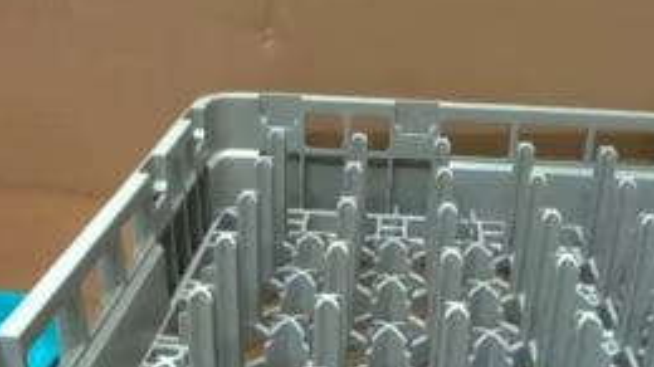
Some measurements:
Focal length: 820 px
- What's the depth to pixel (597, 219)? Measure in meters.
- 0.547 meters
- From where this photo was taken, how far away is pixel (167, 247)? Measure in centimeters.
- 46.3 centimeters
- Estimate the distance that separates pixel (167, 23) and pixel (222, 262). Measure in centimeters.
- 22.1 centimeters
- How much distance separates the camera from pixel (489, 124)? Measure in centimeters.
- 56.8 centimeters
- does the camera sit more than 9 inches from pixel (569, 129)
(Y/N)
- Y
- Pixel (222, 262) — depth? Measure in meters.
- 0.467 meters
